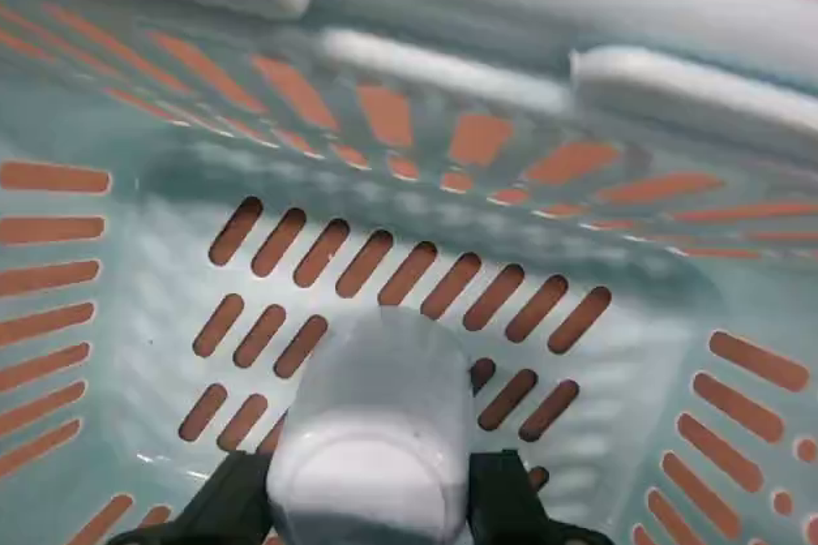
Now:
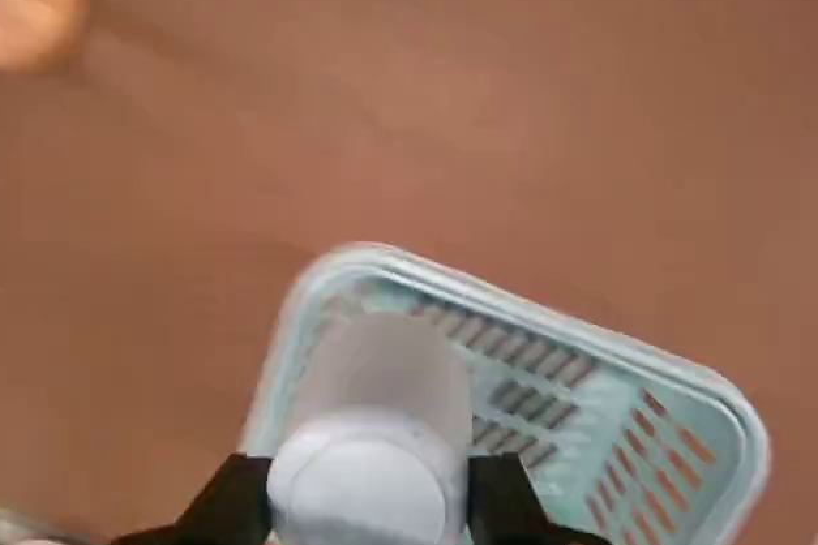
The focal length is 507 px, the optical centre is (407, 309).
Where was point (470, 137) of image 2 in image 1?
out of view
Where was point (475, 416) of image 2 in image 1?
hidden
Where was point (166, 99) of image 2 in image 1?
out of view
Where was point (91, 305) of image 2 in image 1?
out of view
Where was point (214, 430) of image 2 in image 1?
out of view
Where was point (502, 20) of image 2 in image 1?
out of view
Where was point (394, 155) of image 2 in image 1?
out of view
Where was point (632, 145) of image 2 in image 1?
out of view
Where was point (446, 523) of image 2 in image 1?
moved
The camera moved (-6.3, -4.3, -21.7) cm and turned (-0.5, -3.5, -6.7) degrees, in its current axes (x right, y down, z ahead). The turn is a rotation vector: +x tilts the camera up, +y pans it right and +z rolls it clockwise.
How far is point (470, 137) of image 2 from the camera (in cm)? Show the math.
Same point in image 1: out of view, so can't triangulate
Depth by eye ≈ 40.2 cm
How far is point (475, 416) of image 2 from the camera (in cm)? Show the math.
Same point in image 1: hidden, so can't triangulate
Depth by eye ≈ 44.0 cm
